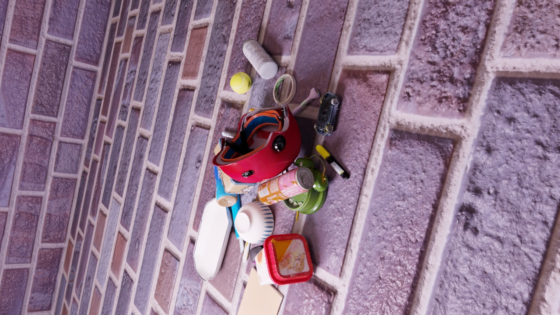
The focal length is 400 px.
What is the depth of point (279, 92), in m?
1.11
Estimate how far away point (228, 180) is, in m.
1.17
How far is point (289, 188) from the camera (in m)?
0.91
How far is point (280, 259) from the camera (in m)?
0.92
